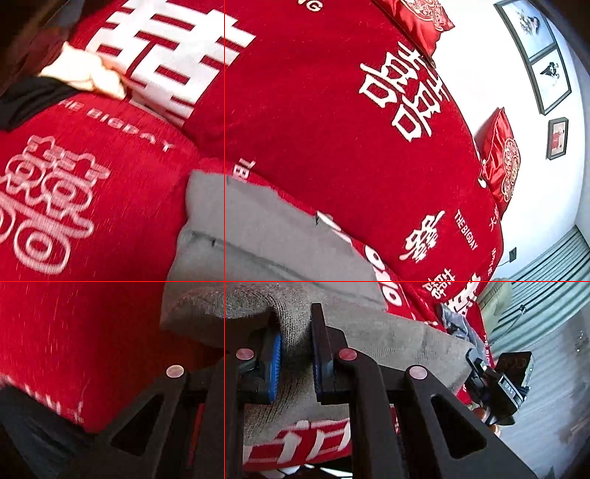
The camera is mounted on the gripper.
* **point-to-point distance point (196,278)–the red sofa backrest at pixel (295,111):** 14.5 inches
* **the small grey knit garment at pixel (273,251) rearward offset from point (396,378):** 10.8 inches
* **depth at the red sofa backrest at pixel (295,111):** 15.5 inches
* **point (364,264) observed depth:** 20.6 inches
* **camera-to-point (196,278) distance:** 8.8 inches
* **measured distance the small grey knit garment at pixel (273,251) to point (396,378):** 11.3 inches
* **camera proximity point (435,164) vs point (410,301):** Point (435,164)
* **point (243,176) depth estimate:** 17.3 inches
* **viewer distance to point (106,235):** 7.2 inches
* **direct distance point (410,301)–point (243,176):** 28.0 inches
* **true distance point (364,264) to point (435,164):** 14.0 inches
